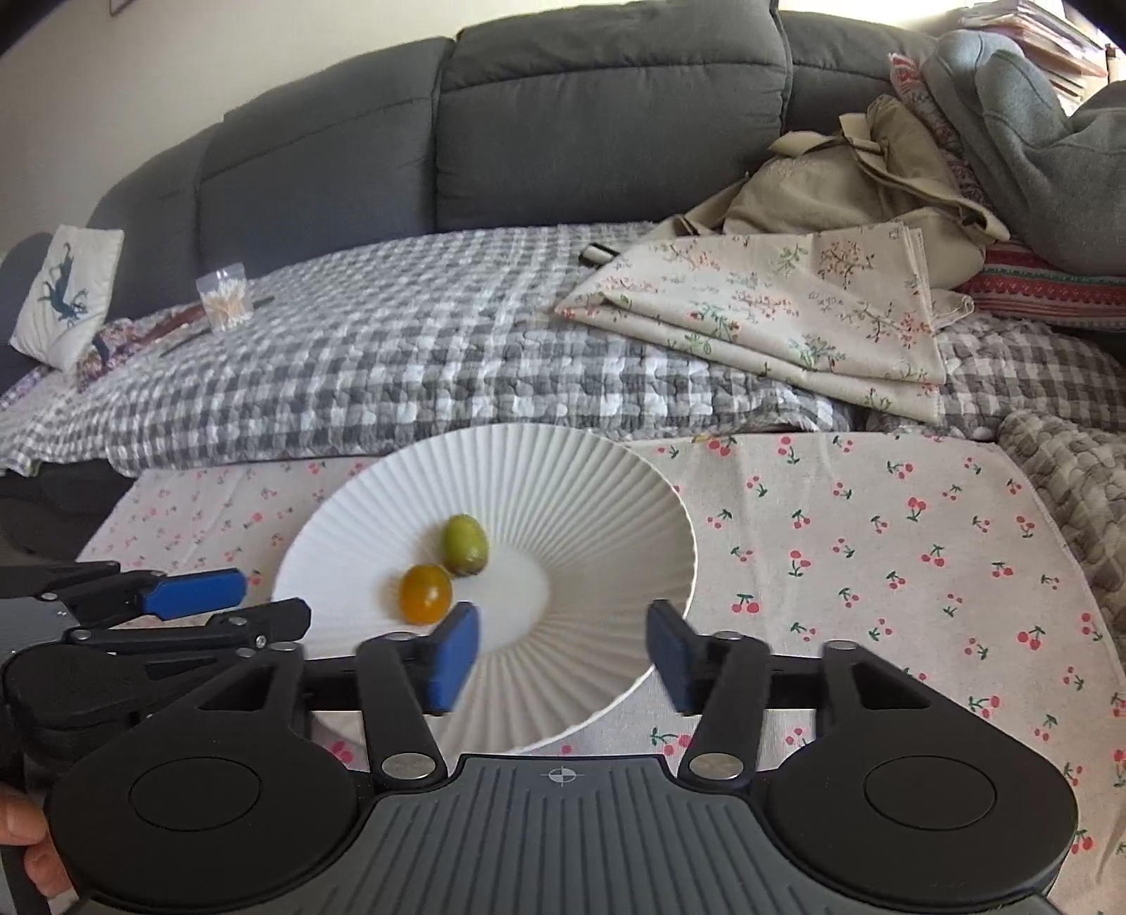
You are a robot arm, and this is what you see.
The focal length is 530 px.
breadth of the green fruit near column 463, row 538: 25 millimeters
estimated 3D distance, the white plate near column 588, row 532 to the green fruit near column 463, row 538: 67 millimeters
depth reading for the white plate near column 588, row 532: 280 millimeters
